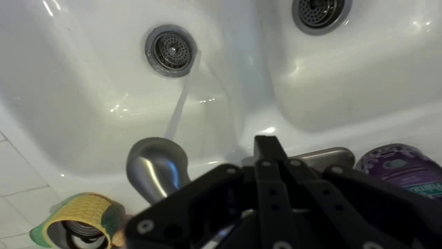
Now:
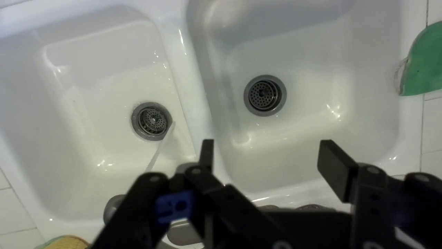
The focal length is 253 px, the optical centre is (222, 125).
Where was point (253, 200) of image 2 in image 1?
[313, 144]
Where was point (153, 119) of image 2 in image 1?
[172, 49]
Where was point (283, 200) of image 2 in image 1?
[354, 140]
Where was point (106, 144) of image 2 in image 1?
[117, 84]
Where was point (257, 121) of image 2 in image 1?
[309, 43]
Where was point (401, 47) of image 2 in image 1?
out of view
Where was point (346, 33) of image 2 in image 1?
out of view
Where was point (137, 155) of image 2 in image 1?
[156, 96]
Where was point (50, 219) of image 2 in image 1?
[62, 175]
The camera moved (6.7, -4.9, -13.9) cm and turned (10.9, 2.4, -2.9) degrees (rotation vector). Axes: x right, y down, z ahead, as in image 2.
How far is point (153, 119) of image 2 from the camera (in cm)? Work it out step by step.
Same point in image 1: (172, 49)
Lens distortion: small
Without the rotation = (172, 49) rotated by (-10.9, -2.4, 2.9) degrees = (166, 96)
Parallax in y = 96 - 119 = -23 px
Pixels from centre = 96 - 125 = -29 px
Depth = (focal length · move down - pixels from centre · move ahead) / parallax = (253 · (-4.9) - (-29) · (-13.9)) / (-23) = (-1239.7 - 403.1) / (-23) = -1642.8 / (-23) = 71.4 cm
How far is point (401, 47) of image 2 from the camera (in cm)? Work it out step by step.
Same point in image 1: out of view, so can't triangulate
Depth ≈ 44.4 cm
